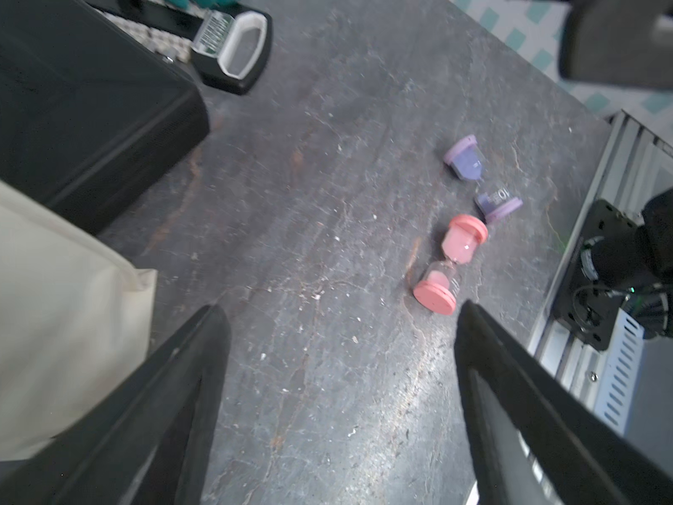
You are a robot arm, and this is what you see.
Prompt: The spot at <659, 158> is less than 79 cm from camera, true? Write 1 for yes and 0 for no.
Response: 1

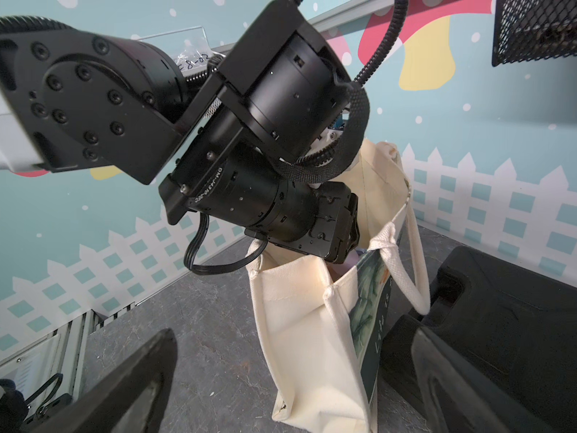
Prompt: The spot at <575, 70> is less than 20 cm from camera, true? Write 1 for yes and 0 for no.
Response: 0

